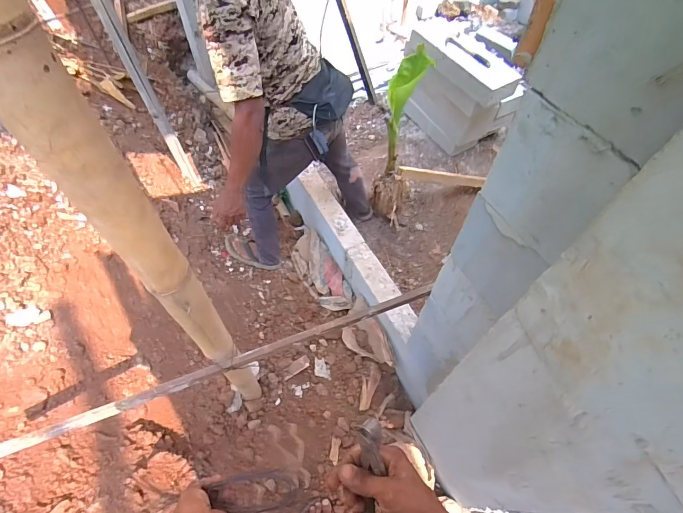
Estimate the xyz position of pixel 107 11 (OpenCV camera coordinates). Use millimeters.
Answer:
(-730, -761, 1133)

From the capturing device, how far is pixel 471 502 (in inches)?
41.50

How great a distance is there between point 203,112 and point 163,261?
1814mm

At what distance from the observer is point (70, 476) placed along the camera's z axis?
890 mm

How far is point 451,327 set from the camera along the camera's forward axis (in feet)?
2.903

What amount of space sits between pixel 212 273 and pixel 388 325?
730 millimetres

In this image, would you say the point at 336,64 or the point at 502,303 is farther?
the point at 336,64

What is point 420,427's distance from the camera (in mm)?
1234

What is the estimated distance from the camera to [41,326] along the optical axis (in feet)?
3.371

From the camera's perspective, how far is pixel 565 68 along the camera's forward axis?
0.418 meters

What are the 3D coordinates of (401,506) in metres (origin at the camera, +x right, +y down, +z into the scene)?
(0.058, 0.245, 0.357)

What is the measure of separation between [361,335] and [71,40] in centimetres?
220.3

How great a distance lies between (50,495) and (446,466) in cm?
104.9

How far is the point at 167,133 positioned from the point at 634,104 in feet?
5.151

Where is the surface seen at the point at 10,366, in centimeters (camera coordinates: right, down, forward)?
(-87.8, 29.1, 96.4)

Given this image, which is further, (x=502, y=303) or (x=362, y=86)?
(x=362, y=86)

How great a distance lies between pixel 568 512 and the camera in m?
0.608

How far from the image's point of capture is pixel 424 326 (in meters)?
1.038

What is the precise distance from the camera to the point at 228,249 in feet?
5.177

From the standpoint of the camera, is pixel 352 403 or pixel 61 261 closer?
pixel 61 261

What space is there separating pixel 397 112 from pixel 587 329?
4.028 feet

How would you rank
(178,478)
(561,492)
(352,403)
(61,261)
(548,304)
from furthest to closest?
(352,403) > (61,261) > (178,478) > (561,492) > (548,304)

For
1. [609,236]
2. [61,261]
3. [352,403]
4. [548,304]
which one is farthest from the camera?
[352,403]
